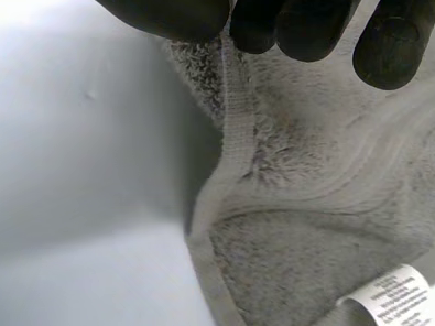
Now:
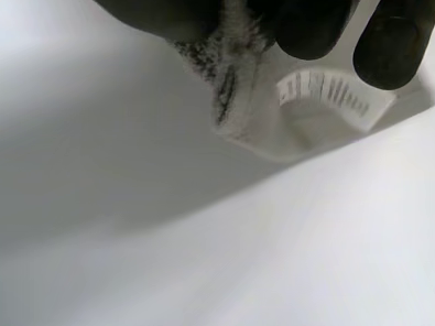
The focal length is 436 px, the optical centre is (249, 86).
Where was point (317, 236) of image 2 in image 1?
out of view
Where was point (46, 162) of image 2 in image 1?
out of view
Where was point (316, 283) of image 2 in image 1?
out of view
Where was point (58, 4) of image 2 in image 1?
[125, 258]
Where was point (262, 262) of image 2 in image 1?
out of view
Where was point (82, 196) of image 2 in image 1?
out of view
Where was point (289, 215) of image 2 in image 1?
out of view
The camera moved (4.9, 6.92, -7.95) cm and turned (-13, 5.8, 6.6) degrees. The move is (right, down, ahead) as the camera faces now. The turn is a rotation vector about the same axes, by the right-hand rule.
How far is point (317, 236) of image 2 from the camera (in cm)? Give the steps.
In image 1: out of view, so can't triangulate
Depth by eye ≈ 27.0 cm
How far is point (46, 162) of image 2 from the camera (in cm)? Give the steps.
In image 1: out of view, so can't triangulate
Depth by eye ≈ 18.9 cm
